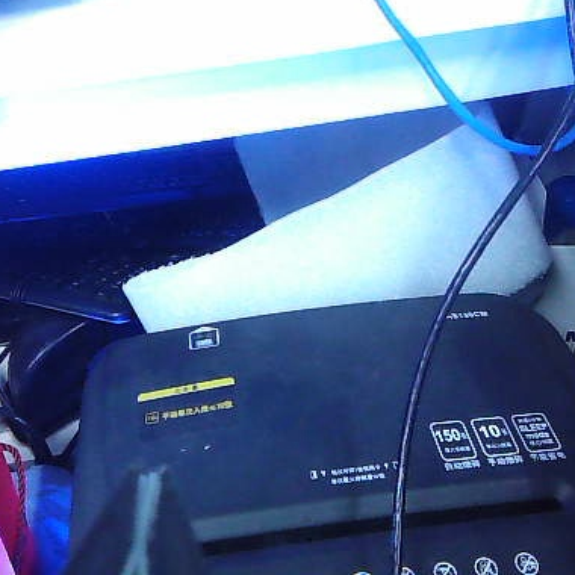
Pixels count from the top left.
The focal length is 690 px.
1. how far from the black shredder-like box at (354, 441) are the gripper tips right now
36.0 cm.
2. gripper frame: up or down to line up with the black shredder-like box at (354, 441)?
Down.
